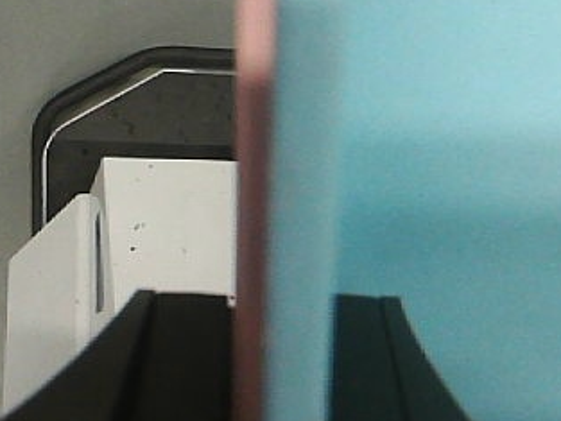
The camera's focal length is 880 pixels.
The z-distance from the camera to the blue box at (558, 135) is 164 mm.
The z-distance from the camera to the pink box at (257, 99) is 83 mm.
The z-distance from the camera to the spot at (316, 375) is 81 mm.
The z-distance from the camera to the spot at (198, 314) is 113 mm.
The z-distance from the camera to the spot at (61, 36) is 920 mm.
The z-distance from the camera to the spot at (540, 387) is 182 mm.
